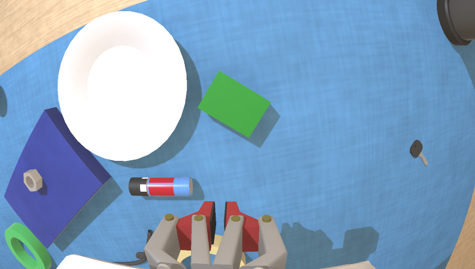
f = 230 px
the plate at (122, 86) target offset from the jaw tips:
Left by 111 millimeters; up by 72 millimeters; forward by 109 millimeters
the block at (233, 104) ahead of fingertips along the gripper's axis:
95 millimeters
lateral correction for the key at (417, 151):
Right
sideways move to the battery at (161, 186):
Left by 70 millimeters
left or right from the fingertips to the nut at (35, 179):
Left
